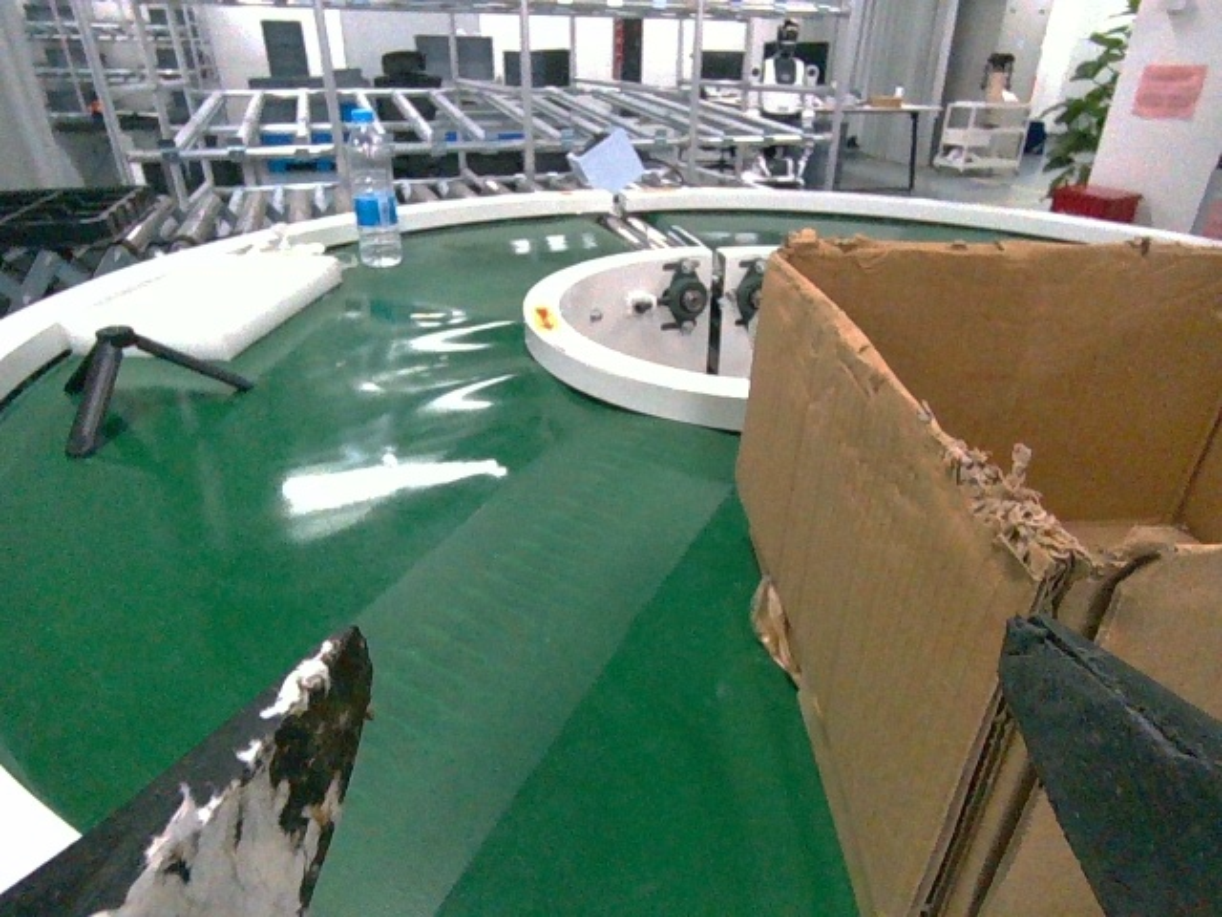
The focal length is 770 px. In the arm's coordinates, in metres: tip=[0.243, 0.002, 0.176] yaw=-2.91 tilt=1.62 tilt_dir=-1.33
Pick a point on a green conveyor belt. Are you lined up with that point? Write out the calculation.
Green conveyor belt: pixel (480, 575)
Spot straight below the gripper: below the image
Error right in the image ~ -0.104 m
Error up in the image ~ 0.327 m
Image right, in the arm's axes = (cos(yaw), sin(yaw)) = (cos(-2.91), sin(-2.91)) = (-0.973, -0.230)
Image up, in the arm's axes = (-sin(yaw), cos(yaw)) = (0.230, -0.973)
Move = error right * image right + error up * image up = -0.104 * (-0.973, -0.230) + 0.327 * (0.230, -0.973) = (0.176, -0.294) m
New position = tip + move = (0.243, 0.002) + (0.176, -0.294) = (0.419, -0.292) m
Distance to move = sqrt(0.176**2 + (-0.294)**2) = 0.343 m
Lined up (within 0.02 m)? 0.343 >= 0.02, so no
